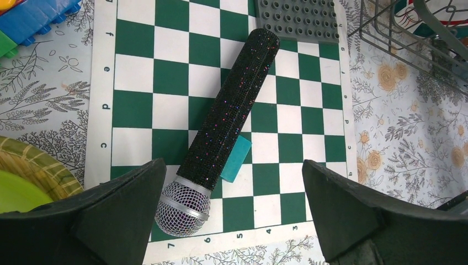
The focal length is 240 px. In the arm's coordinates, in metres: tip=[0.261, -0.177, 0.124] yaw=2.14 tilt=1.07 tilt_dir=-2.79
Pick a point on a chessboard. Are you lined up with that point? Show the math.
Chessboard: pixel (169, 41)
Where the gripper would land if it went straight down: (202, 166)
Error right in the picture: about -0.032 m
Error up in the picture: about 0.134 m
Picture right, in the arm's axes = (cos(yaw), sin(yaw)) = (cos(2.14), sin(2.14)) = (-0.539, 0.842)
Picture up, in the arm's axes = (-sin(yaw), cos(yaw)) = (-0.842, -0.539)
Move = error right * picture right + error up * picture up = -0.032 * (-0.539, 0.842) + 0.134 * (-0.842, -0.539) = (-0.096, -0.099) m
Target = tip + move = (0.261, -0.177) + (-0.096, -0.099) = (0.165, -0.276) m
Length of the move = sqrt((-0.096)^2 + (-0.099)^2) = 0.138 m
Lined up (within 0.02 m)? 0.138 >= 0.02, so no
